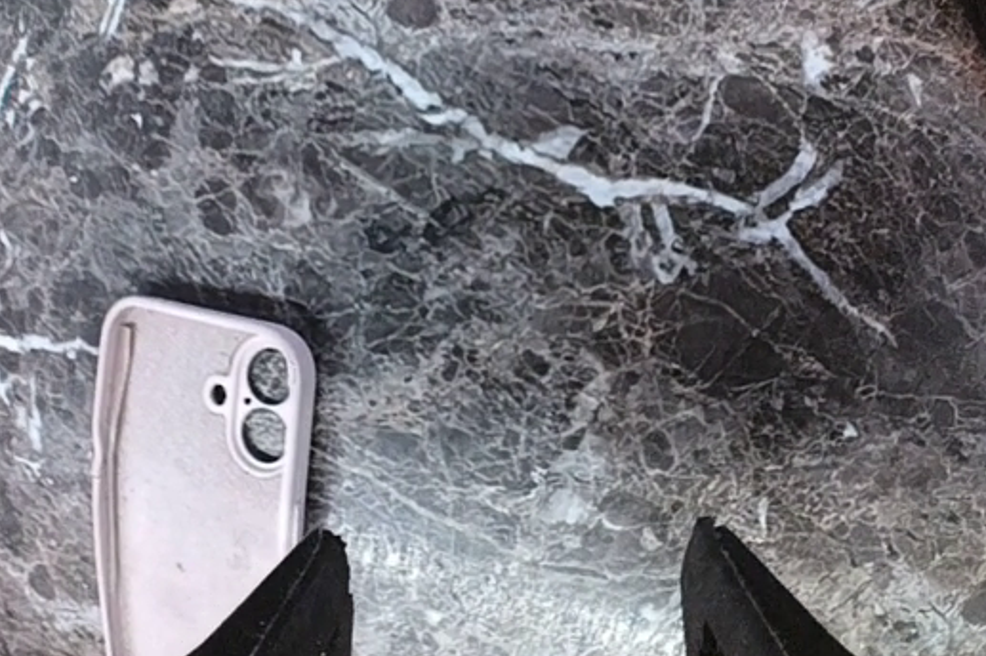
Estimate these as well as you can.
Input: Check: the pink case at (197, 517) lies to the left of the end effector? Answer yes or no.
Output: yes
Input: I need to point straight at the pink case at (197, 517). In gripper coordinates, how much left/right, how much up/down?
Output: left: 99 mm, down: 67 mm
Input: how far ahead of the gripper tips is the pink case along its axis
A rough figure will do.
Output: ~55 mm
